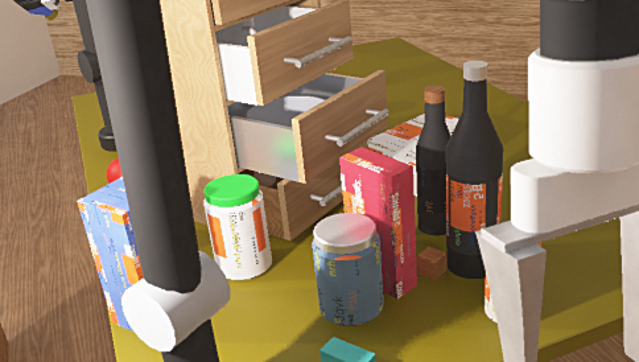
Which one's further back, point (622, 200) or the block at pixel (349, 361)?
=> The block at pixel (349, 361)
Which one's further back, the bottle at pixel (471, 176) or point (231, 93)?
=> Point (231, 93)
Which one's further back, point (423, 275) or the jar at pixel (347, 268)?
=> Point (423, 275)
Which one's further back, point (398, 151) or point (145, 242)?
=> Point (398, 151)
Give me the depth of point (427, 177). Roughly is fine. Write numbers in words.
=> One thousand eighteen millimetres
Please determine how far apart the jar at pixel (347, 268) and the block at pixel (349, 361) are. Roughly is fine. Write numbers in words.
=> One hundred thirteen millimetres
